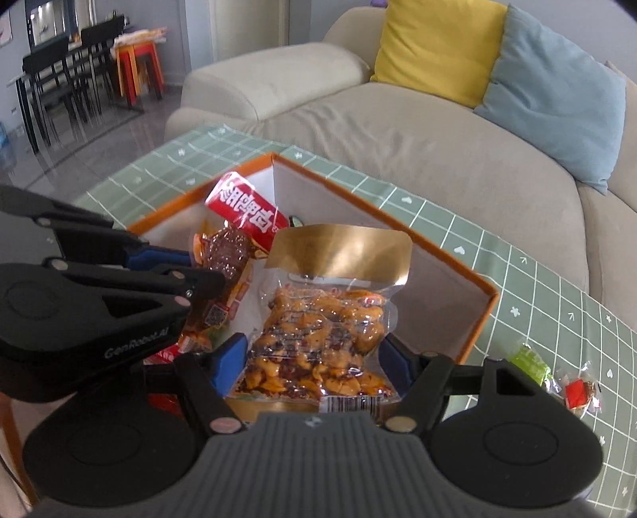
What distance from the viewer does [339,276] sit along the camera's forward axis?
14.6 cm

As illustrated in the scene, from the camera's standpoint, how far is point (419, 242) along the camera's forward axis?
188 millimetres

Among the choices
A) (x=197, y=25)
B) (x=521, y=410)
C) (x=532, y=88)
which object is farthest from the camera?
(x=197, y=25)

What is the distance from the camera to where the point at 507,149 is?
1.731ft

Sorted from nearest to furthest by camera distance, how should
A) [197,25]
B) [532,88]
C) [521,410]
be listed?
1. [521,410]
2. [532,88]
3. [197,25]

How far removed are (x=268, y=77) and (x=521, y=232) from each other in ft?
2.146

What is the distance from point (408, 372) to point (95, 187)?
0.553 meters

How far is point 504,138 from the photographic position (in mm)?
565

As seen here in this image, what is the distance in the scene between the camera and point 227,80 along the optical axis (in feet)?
1.943

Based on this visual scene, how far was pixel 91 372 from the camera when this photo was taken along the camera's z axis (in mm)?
62

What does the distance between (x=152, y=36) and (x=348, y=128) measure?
6.801 feet

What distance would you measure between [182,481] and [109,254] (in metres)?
0.136

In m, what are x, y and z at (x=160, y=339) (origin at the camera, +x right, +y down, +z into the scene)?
(-0.053, 0.025, 0.093)

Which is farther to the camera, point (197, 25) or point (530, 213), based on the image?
point (197, 25)

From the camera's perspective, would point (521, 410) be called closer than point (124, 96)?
Yes

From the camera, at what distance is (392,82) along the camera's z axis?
775mm

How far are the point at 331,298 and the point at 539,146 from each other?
31.05 inches

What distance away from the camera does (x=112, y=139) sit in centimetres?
148.4

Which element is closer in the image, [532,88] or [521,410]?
[521,410]

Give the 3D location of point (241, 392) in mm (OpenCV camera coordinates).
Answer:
(-31, 53, 119)

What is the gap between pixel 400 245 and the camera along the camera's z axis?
0.472ft

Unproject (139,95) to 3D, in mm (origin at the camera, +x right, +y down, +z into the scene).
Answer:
(-1426, -1419, 1821)

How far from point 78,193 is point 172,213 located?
147.4 cm
